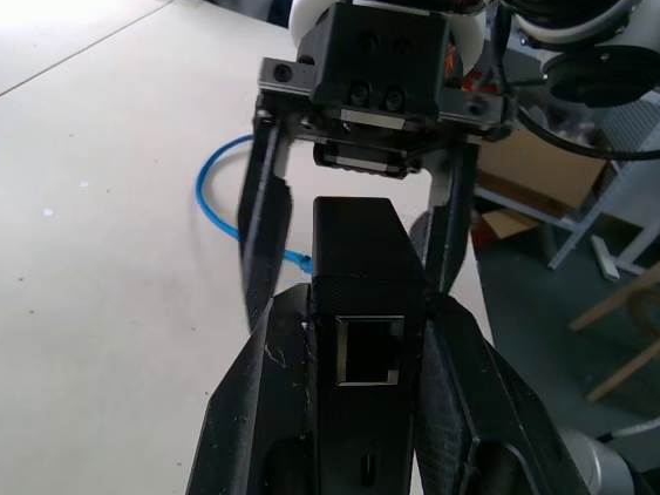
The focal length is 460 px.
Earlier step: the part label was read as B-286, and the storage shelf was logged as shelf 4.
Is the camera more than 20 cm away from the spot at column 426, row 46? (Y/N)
N
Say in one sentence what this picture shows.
A black gripper holds a dark, box-like object in front of another black two-fingered robot gripper, with a pale tabletop behind them and a cluttered floor off to the right.
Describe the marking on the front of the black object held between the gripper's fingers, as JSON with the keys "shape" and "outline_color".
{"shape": "rectangle", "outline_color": "silver"}
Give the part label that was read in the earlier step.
B-286
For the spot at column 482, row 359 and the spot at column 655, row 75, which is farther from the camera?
the spot at column 655, row 75
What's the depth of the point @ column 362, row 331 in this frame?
7.9 cm
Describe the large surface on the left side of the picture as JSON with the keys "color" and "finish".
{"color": "off-white", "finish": "smooth, with a few small specks"}
